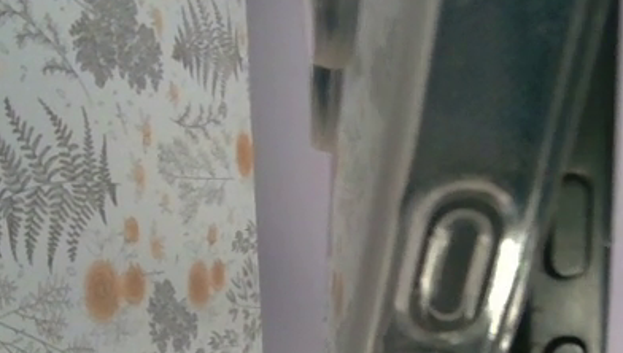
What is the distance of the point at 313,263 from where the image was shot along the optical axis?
77.5 cm

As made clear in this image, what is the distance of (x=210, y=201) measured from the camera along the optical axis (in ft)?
2.079

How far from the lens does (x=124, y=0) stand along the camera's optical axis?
0.521 m

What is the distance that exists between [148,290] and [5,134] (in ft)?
0.575

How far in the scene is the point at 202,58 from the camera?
643 mm

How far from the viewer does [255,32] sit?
0.808 metres

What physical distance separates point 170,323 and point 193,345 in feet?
0.144

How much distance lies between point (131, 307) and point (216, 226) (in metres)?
0.165

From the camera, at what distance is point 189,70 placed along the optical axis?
617 mm

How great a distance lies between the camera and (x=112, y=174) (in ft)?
1.589

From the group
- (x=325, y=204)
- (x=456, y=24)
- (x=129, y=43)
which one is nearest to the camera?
(x=456, y=24)

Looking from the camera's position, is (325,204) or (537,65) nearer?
(537,65)

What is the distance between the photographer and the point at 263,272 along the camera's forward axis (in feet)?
2.572

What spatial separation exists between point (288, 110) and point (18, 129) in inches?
16.65

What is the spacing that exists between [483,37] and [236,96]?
2.237 feet

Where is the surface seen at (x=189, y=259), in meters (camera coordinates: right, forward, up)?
(-0.103, 0.587, -0.072)

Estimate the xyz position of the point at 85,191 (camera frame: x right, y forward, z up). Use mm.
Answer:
(-147, 452, -11)

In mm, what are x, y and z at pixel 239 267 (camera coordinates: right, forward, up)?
(-72, 688, -92)

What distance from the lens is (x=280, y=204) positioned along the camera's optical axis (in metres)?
0.787

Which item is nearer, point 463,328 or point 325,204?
point 463,328

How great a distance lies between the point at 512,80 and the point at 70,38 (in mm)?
450

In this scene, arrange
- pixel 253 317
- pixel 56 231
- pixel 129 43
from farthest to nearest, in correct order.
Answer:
pixel 253 317
pixel 129 43
pixel 56 231

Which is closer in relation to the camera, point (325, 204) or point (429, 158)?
point (429, 158)
